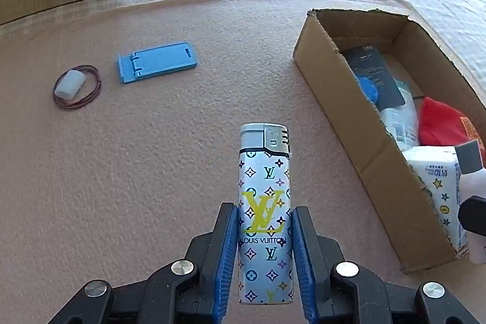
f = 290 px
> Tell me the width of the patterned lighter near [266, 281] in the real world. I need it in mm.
I'd put it at 21 mm.
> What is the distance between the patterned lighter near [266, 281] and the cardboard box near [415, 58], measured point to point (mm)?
335 mm or so.
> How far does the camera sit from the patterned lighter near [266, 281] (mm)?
I'd estimate 105 mm.
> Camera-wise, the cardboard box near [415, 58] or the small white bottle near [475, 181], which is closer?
the small white bottle
